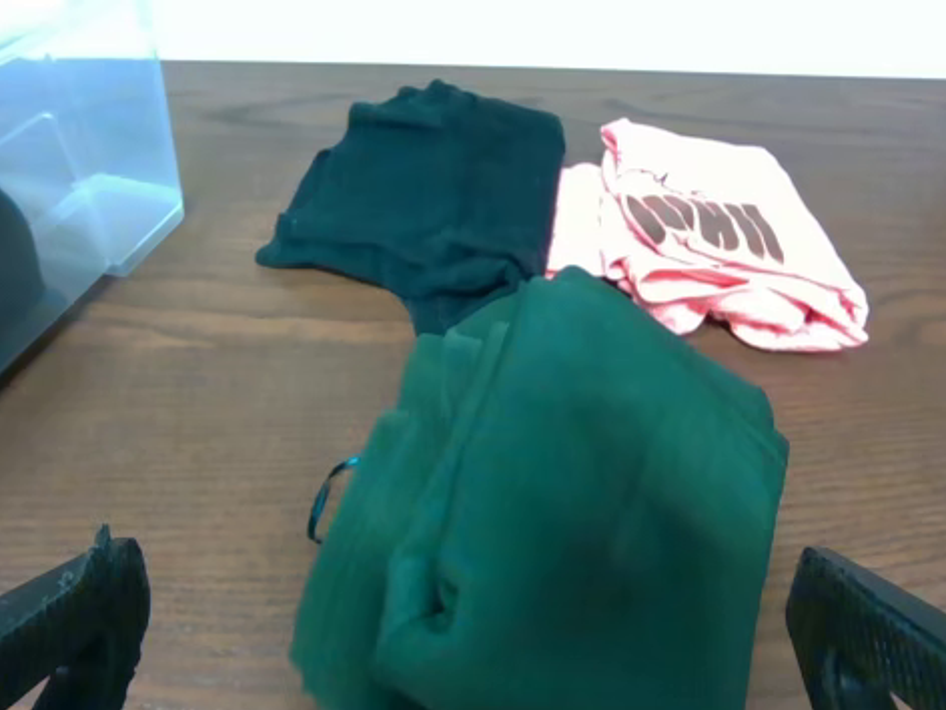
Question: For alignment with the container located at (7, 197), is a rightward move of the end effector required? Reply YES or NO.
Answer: NO

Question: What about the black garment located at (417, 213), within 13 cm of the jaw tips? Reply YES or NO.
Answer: NO

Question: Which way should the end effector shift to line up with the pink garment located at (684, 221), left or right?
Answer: Right

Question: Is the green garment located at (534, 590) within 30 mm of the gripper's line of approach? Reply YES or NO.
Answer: NO

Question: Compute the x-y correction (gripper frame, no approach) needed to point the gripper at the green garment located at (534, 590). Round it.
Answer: Right by 0.02 m, down by 0.05 m

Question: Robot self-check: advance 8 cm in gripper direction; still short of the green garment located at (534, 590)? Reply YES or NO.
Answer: NO

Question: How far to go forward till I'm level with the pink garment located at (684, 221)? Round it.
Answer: 0.25 m

